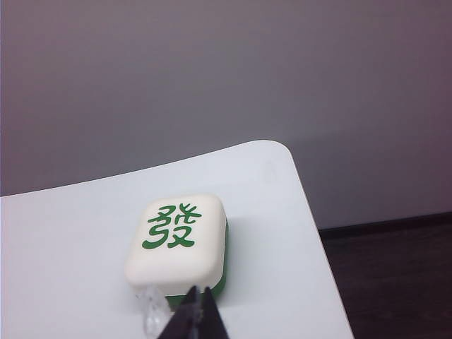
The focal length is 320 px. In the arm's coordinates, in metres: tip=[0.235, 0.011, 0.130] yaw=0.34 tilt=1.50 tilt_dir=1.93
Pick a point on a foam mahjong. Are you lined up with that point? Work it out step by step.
Foam mahjong: at (176, 244)
Going straight down, the gripper lands: below the picture
Gap right in the picture ≈ -0.065 m
Gap up in the picture ≈ 0.133 m
Picture right, in the arm's axes = (cos(yaw), sin(yaw)) = (cos(0.34), sin(0.34)) = (0.943, 0.333)
Picture up, in the arm's axes = (-sin(yaw), cos(yaw)) = (-0.333, 0.943)
Move = gap right × picture right + gap up × picture up = -0.065 × (0.943, 0.333) + 0.133 × (-0.333, 0.943) = (-0.106, 0.104) m
New position = tip + move = (0.235, 0.011) + (-0.106, 0.104) = (0.129, 0.115) m
Distance to move = √((-0.106)² + 0.104²) = 0.148 m
Lined up (within 0.02 m)? 0.148 ≥ 0.02, so no
